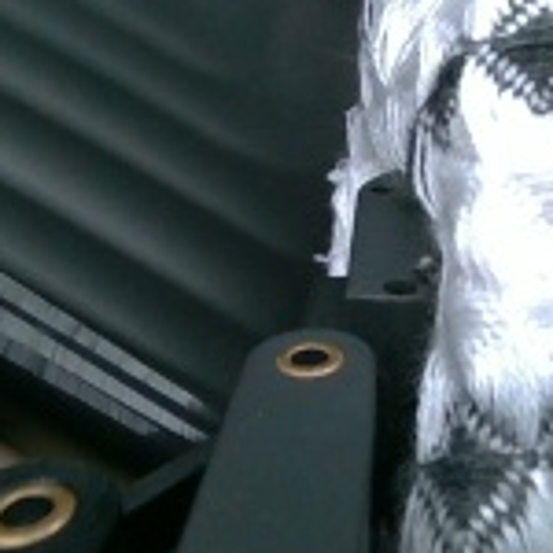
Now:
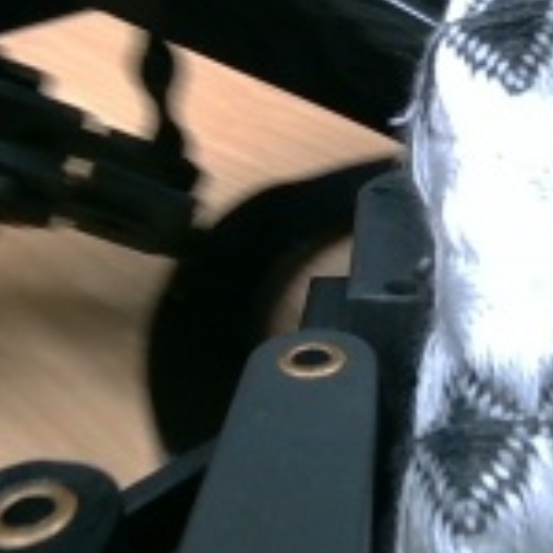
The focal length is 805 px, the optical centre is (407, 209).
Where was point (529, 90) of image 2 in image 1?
moved
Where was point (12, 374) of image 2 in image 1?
out of view
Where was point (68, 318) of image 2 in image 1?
out of view
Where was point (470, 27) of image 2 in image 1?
moved
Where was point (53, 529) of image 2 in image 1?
on the gripper
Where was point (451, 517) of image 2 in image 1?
moved
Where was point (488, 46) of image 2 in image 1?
moved
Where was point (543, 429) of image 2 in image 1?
moved
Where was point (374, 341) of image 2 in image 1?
on the gripper
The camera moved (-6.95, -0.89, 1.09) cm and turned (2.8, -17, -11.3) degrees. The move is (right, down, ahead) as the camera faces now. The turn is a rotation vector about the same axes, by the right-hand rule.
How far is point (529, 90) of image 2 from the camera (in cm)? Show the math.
Match in image 1: it moved, so can't triangulate
Estimated depth ≈ 7.7 cm
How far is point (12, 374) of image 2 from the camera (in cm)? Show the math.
Match in image 1: out of view, so can't triangulate
Estimated depth ≈ 28.8 cm
